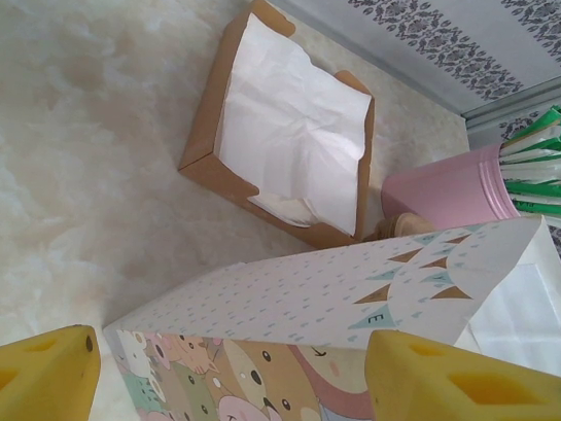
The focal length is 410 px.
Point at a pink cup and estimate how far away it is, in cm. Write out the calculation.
Pixel: (455, 191)
Edges: (385, 214), (502, 181)
Size in the image = √((502 - 385)² + (214 - 181)²) = 122 px
True size ≈ 15.3 cm
Distance = focal length · true size / size in the image = 410 · 15.3 / 122 = 51.4 cm
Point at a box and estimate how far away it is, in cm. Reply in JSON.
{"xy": [201, 166], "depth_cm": 36.8}
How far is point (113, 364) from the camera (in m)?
0.315
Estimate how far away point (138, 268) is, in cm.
34.5
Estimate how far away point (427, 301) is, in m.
0.138
